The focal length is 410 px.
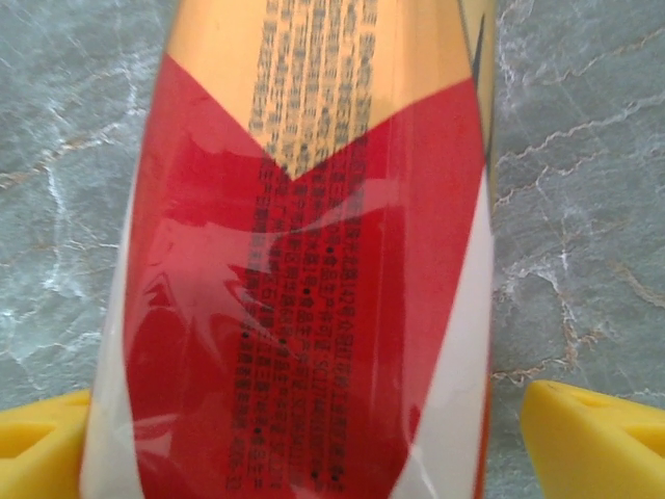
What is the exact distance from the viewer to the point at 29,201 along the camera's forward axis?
13.1cm

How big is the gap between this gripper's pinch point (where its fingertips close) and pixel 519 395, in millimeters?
55

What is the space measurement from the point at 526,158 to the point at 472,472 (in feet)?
0.307

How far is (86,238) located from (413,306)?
11.6cm

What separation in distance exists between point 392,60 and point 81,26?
130mm

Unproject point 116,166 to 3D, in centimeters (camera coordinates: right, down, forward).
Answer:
(-7.1, -2.5, 13.0)

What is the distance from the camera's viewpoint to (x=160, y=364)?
5.5cm

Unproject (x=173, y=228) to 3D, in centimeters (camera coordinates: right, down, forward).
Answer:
(-2.3, -0.3, 5.7)

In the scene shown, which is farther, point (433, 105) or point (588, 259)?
point (588, 259)

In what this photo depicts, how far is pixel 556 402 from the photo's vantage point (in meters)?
0.080

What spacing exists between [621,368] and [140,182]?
0.128 meters

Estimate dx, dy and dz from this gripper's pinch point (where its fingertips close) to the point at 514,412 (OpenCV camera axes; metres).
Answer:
(0.049, 0.011, 0.019)

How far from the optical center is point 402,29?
0.198ft

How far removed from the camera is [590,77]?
0.396 ft

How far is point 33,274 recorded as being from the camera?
0.421ft

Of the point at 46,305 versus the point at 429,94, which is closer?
the point at 429,94

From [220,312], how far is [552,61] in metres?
0.124

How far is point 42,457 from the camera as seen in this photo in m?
0.060

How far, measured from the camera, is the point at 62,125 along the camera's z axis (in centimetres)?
13.3

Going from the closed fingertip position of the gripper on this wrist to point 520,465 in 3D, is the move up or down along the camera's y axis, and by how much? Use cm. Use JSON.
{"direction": "down", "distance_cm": 2.5}

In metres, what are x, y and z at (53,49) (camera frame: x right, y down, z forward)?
(-0.096, -0.067, 0.136)

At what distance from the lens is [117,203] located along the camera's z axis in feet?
0.422

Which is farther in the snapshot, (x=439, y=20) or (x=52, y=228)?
(x=52, y=228)

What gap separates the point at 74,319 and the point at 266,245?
0.337 ft

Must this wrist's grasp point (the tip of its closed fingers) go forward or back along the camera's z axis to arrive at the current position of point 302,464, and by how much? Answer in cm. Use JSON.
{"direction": "back", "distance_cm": 4.0}
